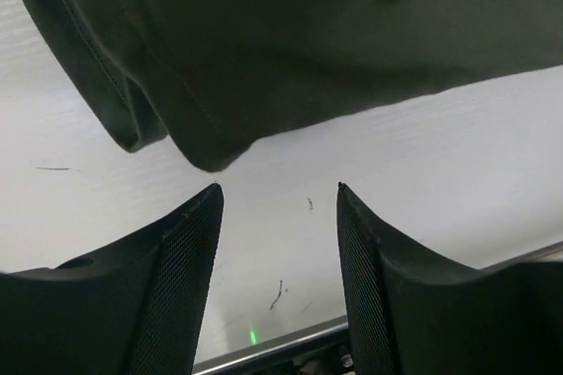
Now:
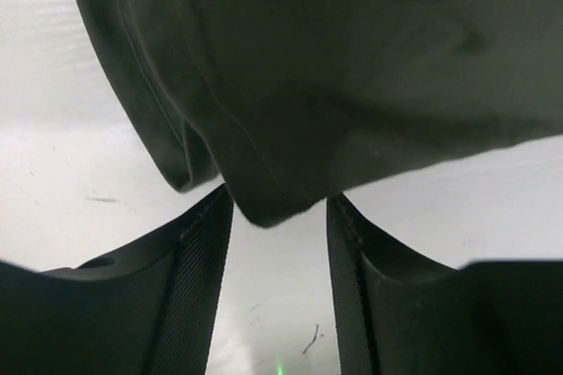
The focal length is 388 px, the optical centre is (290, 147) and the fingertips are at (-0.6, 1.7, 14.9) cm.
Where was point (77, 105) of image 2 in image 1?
[18, 72]
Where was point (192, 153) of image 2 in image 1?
[138, 113]
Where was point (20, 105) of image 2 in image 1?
out of view
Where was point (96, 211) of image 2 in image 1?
[50, 181]
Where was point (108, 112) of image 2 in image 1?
[51, 78]
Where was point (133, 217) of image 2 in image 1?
[87, 184]
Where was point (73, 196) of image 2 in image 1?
[25, 167]
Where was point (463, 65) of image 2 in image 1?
[386, 15]
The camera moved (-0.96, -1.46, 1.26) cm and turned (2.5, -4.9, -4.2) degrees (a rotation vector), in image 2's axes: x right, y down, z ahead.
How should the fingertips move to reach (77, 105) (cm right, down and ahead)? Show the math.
In image 1: (18, 72)
Lens distortion: small
Without the rotation = (18, 72) rotated by (-2.5, 4.9, 4.2) degrees = (72, 76)
Parallax in y = 76 - 105 = -29 px
Pixels from centre = 76 - 147 = -71 px
Depth = (focal length · move down - pixels from centre · move ahead) / parallax = (388 · (-1.46) - (-71) · 1.26) / (-29) = (-566.48 - (-89.46)) / (-29) = -477.02 / (-29) = 16.4 cm
Right of the camera = (x - centre x) · depth / focal length = (77 - 290) · 16.4 / 388 = -9.0 cm
Down from the camera = (y - centre y) · depth / focal length = (105 - 147) · 16.4 / 388 = -1.8 cm
From the fingertips = (right, down, depth) - fingertips = (-9.0, -1.8, 16.4) - (-0.6, 1.7, 14.9) = (-8.4, -3.5, 1.5) cm
Between the fingers? no
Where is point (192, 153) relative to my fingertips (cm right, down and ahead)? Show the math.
In image 1: (138, 113)
Lens distortion: small
Without the rotation = (138, 113) rotated by (-2.5, 4.9, 4.2) degrees = (178, 121)
Parallax in y = 121 - 153 = -32 px
Pixels from centre = 121 - 147 = -26 px
Depth = (focal length · move down - pixels from centre · move ahead) / parallax = (388 · (-1.46) - (-26) · 1.26) / (-32) = (-566.48 - (-32.76)) / (-32) = -533.72 / (-32) = 16.7 cm
Right of the camera = (x - centre x) · depth / focal length = (192 - 290) · 16.7 / 388 = -4.2 cm
Down from the camera = (y - centre y) · depth / focal length = (153 - 147) · 16.7 / 388 = 0.3 cm
From the fingertips = (right, down, depth) - fingertips = (-4.2, 0.3, 16.7) - (-0.6, 1.7, 14.9) = (-3.6, -1.4, 1.8) cm
Between the fingers? no
